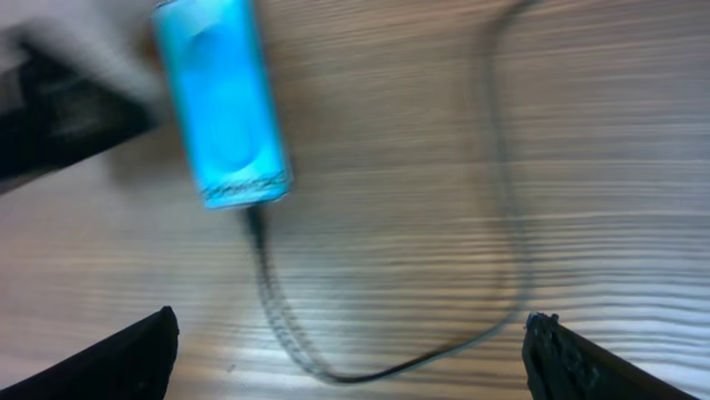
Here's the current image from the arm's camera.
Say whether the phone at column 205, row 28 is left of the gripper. Yes.
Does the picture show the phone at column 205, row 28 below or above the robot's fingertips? Above.
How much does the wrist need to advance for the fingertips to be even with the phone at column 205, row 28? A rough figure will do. Approximately 8 inches.
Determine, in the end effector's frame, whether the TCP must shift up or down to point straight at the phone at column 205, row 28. Up.
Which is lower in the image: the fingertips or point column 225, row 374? Point column 225, row 374.
